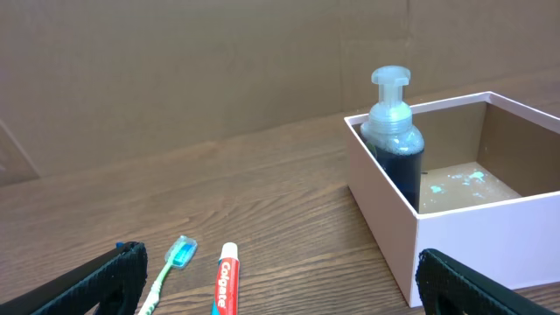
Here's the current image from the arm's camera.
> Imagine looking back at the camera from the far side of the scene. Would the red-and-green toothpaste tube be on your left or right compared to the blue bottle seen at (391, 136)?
Right.
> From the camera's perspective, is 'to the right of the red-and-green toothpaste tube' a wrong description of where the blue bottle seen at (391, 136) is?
No.
